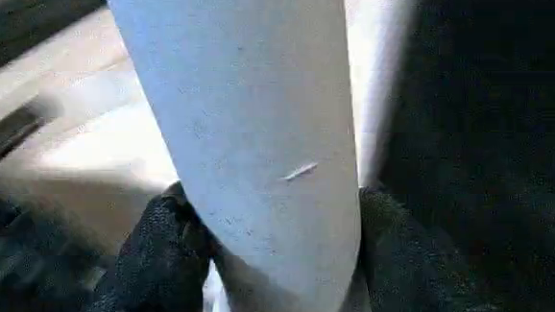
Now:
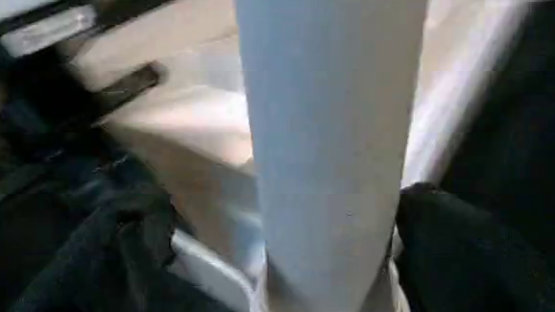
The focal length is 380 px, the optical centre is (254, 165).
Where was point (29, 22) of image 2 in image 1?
out of view
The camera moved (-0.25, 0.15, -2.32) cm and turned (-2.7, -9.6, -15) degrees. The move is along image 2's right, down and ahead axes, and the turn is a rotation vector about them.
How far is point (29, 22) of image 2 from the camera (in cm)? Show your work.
Match in image 1: out of view, so can't triangulate
Estimated depth: about 14.1 cm
